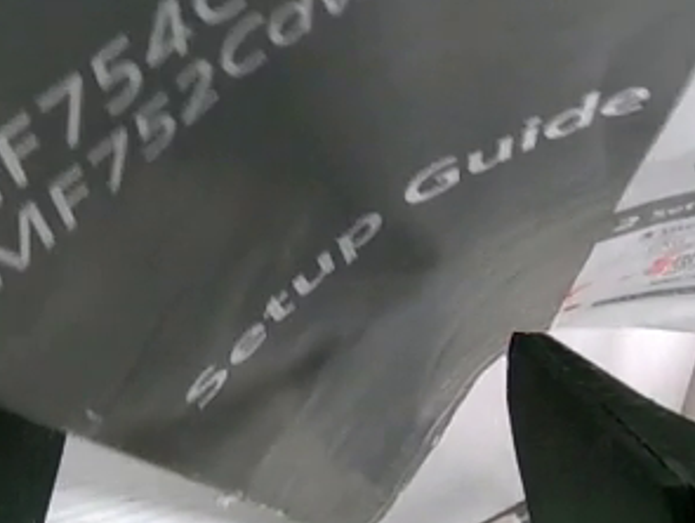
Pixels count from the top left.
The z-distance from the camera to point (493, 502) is 15.1in.
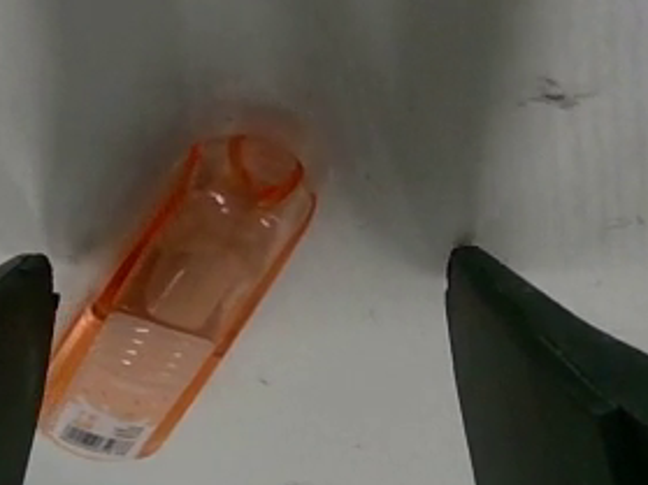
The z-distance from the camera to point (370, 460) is 8.0in.
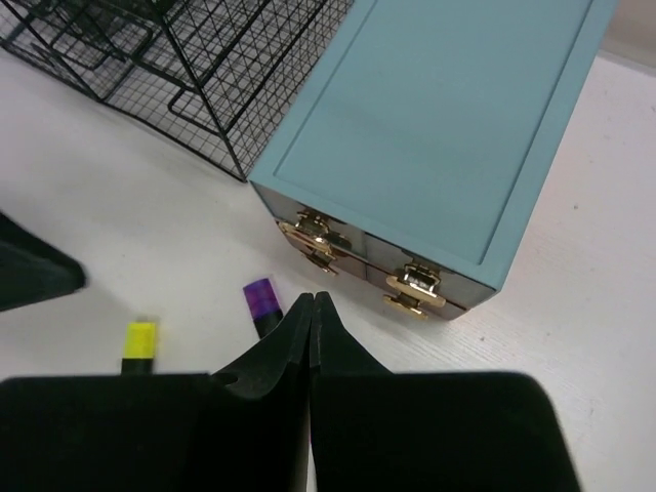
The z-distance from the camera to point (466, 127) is 9.6in.
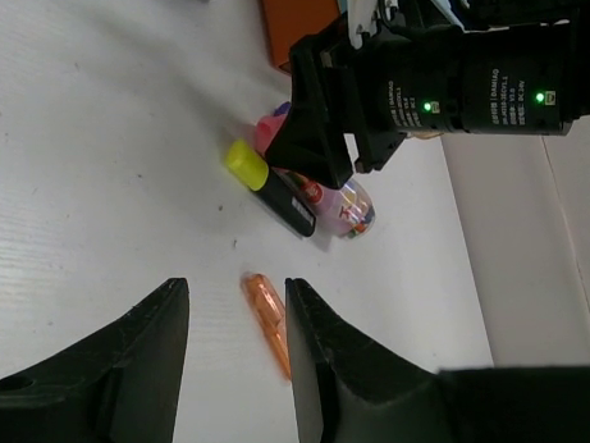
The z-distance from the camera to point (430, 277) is 25.7in.
